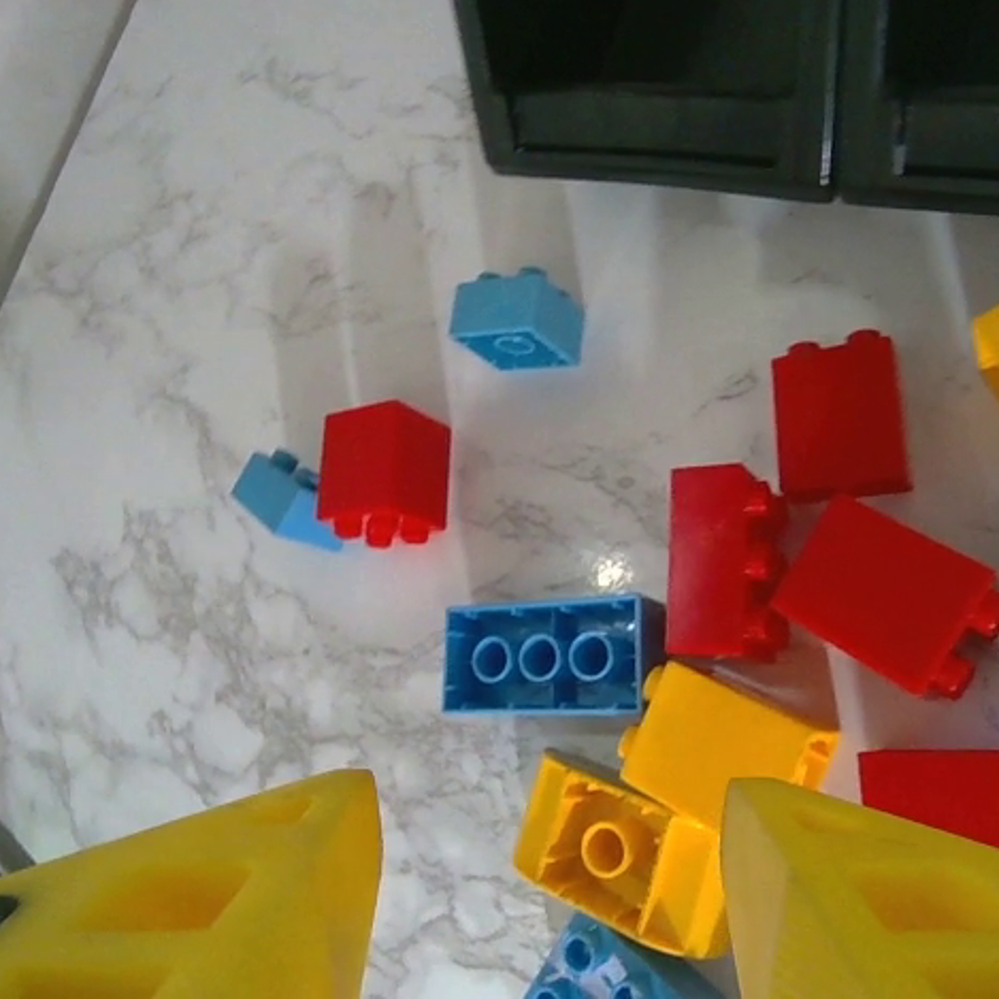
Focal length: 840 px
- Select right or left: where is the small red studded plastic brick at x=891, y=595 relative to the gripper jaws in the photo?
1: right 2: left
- 1
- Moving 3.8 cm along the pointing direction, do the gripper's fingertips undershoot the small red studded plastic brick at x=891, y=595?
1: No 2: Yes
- 2
